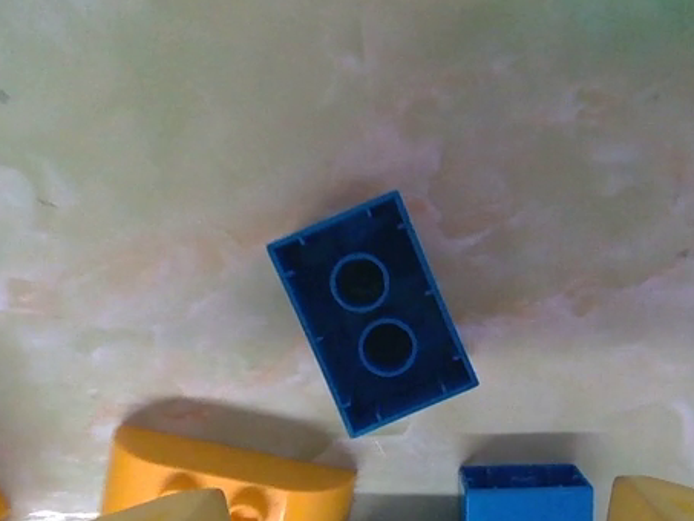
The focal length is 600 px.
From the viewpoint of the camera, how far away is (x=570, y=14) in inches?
5.88

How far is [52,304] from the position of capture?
0.531 ft

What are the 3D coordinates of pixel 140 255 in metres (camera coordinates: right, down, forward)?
(-0.053, -0.001, 0.160)

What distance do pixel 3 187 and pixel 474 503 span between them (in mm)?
143

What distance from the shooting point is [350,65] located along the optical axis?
15.4 cm

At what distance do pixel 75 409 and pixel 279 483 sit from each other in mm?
60

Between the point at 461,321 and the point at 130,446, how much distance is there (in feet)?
0.289

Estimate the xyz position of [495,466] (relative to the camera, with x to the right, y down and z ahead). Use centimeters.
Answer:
(3.9, 5.5, 15.4)

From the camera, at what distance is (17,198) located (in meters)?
0.161

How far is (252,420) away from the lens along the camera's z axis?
0.523 feet

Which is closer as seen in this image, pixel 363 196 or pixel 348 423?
pixel 348 423

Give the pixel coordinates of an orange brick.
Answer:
(227, 507)

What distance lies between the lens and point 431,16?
0.499 feet

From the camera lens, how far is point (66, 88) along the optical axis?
159 mm

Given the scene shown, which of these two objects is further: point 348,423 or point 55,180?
point 55,180

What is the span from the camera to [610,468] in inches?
6.02

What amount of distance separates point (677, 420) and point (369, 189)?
103 millimetres

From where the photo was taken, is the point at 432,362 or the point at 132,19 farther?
the point at 132,19

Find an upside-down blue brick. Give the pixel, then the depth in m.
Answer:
[374, 310], 0.138 m
